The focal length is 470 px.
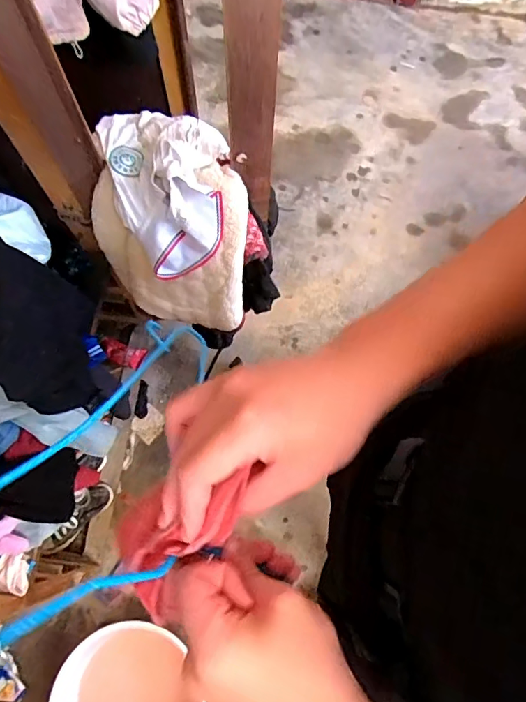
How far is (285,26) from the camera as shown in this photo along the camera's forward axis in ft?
5.970

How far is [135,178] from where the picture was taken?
0.781m

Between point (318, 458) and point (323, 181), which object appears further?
point (323, 181)

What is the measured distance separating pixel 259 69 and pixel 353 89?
1.282 meters

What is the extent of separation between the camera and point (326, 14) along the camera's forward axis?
1852mm

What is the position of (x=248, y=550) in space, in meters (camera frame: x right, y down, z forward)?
(-0.010, 0.141, 0.333)

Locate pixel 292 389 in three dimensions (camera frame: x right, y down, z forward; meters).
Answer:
(0.018, 0.023, 0.279)

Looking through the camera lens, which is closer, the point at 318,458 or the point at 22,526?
the point at 318,458

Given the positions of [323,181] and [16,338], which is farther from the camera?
[323,181]

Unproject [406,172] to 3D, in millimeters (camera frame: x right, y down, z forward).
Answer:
(507, -630, 1668)

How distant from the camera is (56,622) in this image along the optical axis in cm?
121.4

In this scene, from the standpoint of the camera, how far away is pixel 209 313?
91.5 centimetres

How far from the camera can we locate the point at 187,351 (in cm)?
144.8

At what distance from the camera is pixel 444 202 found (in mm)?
1648

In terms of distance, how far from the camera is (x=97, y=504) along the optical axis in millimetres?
1301

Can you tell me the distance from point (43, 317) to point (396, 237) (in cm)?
117.2

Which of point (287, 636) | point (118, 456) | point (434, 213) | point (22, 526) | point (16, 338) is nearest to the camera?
point (287, 636)

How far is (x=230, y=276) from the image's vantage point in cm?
84.5

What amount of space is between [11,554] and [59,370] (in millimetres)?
349

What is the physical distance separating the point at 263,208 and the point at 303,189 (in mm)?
790

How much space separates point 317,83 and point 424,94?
408mm

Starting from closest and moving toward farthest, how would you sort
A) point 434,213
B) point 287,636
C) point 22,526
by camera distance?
point 287,636, point 22,526, point 434,213

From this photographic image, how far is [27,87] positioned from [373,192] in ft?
4.109
